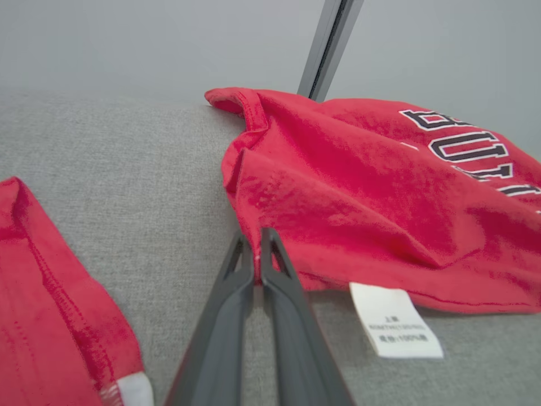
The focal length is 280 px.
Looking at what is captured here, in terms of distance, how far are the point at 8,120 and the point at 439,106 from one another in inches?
30.56

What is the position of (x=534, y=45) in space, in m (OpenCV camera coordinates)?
(0.566, -0.337, 0.581)

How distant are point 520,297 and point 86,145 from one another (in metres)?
0.295

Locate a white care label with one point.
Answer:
[397,321]

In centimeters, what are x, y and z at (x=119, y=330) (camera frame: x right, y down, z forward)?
(-5.8, 4.9, 10.2)

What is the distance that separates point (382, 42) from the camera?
552 millimetres

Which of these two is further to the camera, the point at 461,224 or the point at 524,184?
the point at 524,184

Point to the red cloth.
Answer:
[382, 209]

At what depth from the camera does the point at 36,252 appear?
120mm

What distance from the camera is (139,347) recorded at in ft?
0.338

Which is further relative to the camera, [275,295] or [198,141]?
[198,141]

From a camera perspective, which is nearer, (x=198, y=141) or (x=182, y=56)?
(x=198, y=141)

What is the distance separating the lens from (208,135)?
23.1 cm

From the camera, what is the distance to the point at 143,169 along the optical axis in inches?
7.06

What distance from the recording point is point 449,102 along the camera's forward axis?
0.659 meters

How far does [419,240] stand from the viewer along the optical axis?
169mm

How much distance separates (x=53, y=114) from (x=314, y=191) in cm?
21.5

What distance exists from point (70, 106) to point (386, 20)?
1.805ft

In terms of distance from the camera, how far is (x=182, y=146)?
208 millimetres
